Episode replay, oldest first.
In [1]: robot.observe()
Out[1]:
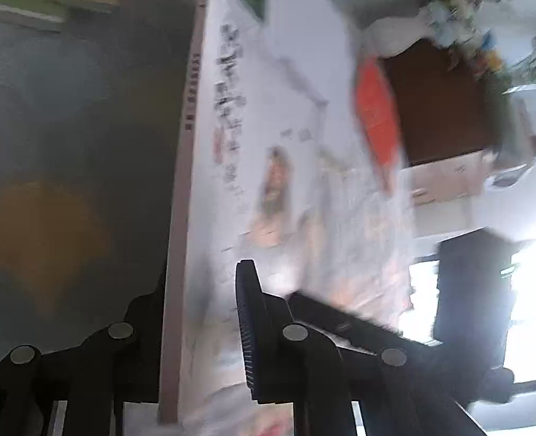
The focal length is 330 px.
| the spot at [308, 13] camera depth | 0.282m. |
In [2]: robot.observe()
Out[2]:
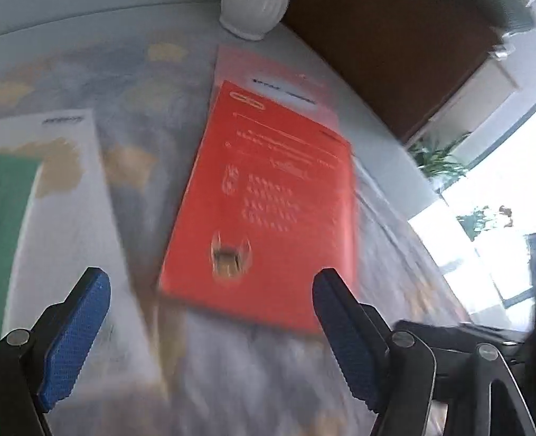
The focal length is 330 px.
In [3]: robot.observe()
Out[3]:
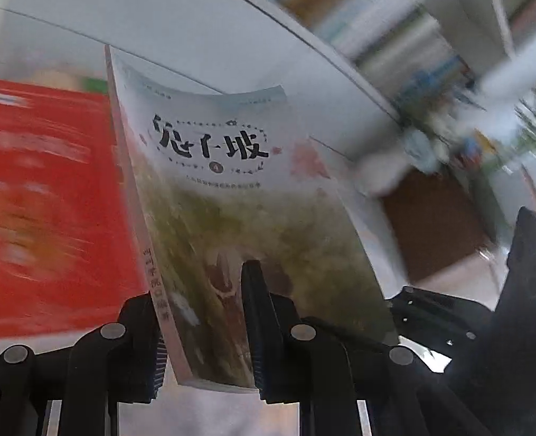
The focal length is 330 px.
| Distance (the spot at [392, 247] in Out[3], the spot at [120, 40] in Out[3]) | 0.745m. |
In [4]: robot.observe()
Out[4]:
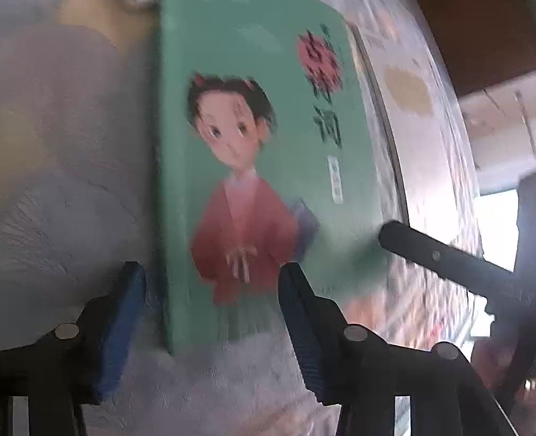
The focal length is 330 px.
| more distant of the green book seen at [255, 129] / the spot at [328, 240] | The spot at [328, 240]. |
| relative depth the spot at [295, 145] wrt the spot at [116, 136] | 0.059m. |
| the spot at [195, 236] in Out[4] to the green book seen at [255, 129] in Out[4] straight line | 0.061m. |
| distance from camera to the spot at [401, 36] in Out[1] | 0.592m. |
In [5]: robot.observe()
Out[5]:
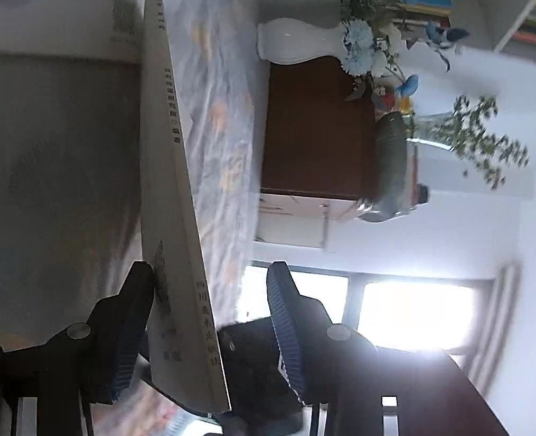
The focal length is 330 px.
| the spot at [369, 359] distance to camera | 0.073m. |
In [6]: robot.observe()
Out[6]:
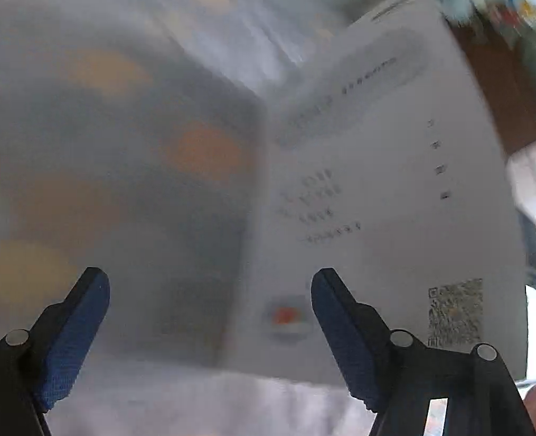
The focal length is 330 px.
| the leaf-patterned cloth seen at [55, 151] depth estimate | 0.147m. |
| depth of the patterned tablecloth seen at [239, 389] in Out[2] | 0.193m. |
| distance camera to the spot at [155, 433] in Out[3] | 0.207m. |
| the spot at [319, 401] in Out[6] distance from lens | 0.212m. |
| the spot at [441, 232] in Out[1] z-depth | 1.879m. |
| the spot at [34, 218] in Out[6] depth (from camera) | 0.132m. |
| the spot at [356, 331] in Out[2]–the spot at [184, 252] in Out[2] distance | 0.149m. |
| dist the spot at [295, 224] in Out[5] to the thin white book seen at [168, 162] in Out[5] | 1.912m. |
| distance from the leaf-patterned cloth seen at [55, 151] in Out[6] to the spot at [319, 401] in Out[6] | 0.241m. |
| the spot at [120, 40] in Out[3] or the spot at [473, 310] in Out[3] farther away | The spot at [120, 40] in Out[3]. |
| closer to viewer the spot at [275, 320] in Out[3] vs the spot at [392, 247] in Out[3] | The spot at [275, 320] in Out[3]. |
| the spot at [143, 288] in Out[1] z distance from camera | 0.126m. |
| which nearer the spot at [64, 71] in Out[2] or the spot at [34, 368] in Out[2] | The spot at [34, 368] in Out[2]. |
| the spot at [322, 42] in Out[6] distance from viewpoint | 0.387m. |
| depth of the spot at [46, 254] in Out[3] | 0.181m. |
